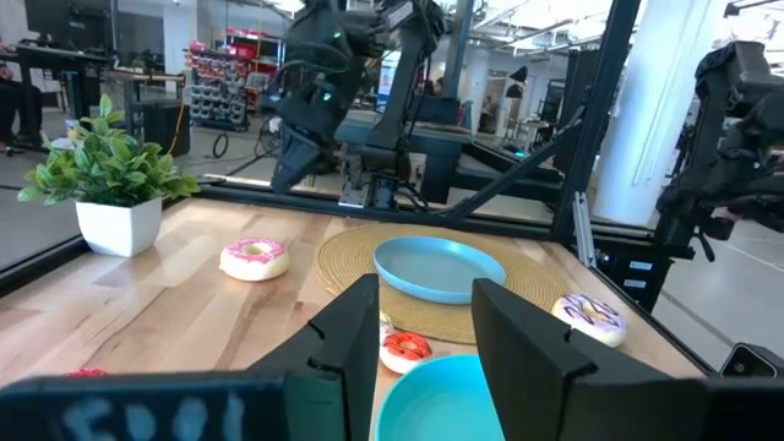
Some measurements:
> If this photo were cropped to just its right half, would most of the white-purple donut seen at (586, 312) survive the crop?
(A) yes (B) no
(A) yes
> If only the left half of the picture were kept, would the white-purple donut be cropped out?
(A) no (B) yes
(B) yes
